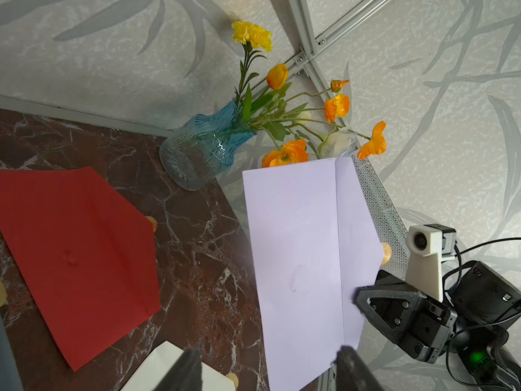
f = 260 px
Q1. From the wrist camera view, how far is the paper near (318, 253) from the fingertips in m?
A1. About 0.176 m from the paper near (318, 253).

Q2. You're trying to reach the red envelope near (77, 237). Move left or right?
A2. Easy: left.

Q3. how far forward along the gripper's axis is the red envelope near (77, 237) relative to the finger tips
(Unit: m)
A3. 0.220 m.

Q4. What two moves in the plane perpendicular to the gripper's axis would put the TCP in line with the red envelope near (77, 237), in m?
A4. It's 0.242 m left and 0.088 m down.

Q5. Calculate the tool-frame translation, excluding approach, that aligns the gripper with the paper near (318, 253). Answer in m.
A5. You'd move 0.050 m right and 0.066 m down.

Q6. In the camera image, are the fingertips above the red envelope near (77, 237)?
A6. No.

